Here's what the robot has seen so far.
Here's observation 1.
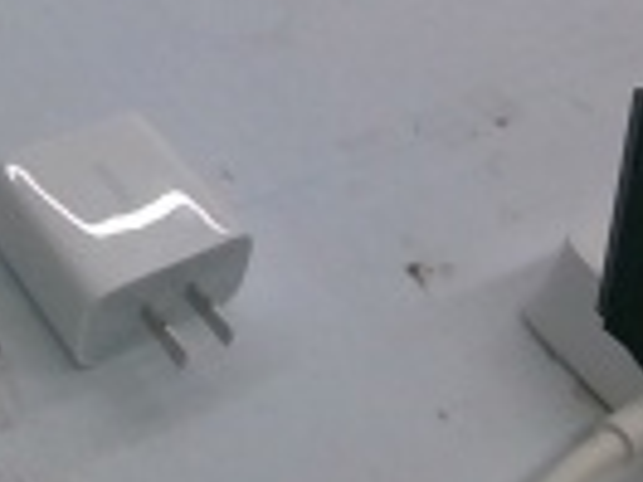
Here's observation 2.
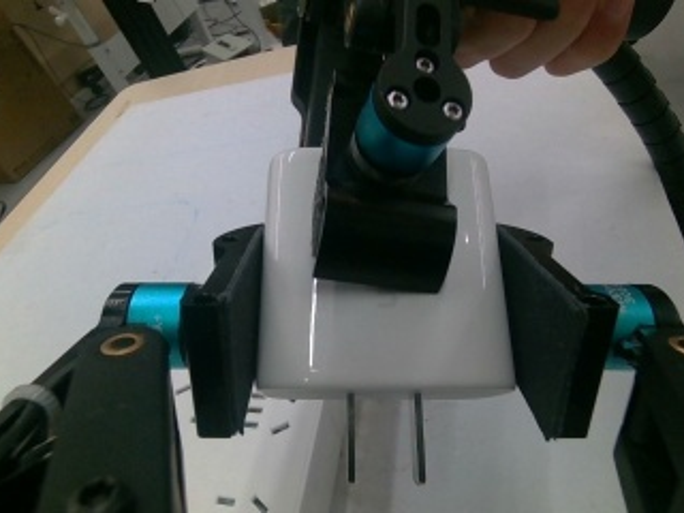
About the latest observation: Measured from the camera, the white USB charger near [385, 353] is 75 millimetres away.
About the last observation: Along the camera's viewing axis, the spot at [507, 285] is 87 millimetres out.
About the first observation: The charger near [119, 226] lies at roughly 240 millimetres from the camera.
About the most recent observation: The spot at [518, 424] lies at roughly 190 millimetres from the camera.
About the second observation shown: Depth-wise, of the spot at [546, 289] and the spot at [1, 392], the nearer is the spot at [546, 289].
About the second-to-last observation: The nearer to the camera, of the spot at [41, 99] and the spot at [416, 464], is the spot at [416, 464].
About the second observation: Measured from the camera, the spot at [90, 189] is 441 millimetres away.
